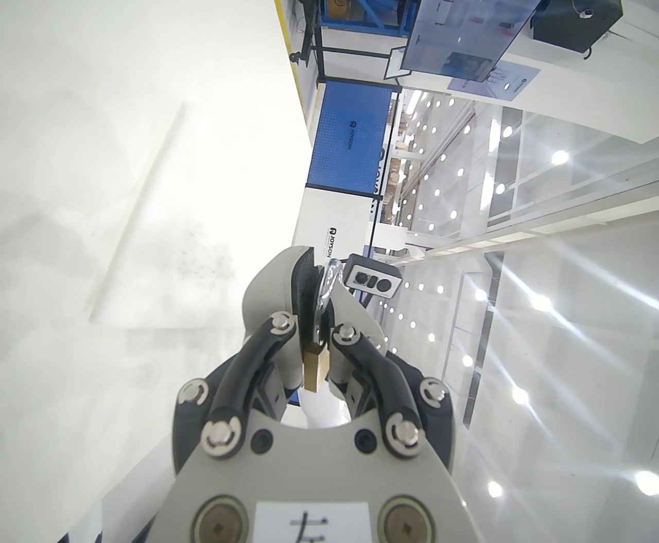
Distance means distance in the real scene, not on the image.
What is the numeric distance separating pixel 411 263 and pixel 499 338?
300.8cm

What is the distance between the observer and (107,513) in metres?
0.22

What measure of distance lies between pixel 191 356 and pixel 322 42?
142.79 inches

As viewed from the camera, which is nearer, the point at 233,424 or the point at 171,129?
the point at 233,424

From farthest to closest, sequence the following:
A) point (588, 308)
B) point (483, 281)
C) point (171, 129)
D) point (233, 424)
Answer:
point (483, 281) > point (588, 308) > point (171, 129) > point (233, 424)

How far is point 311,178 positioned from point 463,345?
4729 mm

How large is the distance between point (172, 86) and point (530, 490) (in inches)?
233.07

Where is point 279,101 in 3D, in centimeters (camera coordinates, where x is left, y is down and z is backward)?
(6.9, -28.9, -40.8)

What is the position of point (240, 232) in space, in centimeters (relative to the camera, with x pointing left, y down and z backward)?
(12.4, -6.1, -38.1)

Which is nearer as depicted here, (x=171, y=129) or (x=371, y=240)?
(x=171, y=129)

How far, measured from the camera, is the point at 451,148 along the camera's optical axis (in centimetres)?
591.3

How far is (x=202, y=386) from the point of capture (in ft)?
0.24

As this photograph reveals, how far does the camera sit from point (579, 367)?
320.3 cm

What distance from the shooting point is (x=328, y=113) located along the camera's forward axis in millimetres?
3249

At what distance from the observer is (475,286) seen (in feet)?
16.90

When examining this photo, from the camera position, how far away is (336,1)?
2.19 m

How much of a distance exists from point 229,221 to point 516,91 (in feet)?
13.05

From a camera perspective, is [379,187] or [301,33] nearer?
[301,33]

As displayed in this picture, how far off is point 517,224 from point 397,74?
3.55 meters

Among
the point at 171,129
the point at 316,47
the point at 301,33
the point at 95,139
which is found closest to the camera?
the point at 95,139

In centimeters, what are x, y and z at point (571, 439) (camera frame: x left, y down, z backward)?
(-352.9, 237.0, -308.0)

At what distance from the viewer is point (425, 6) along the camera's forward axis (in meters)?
1.65

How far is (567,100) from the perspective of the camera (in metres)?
2.55
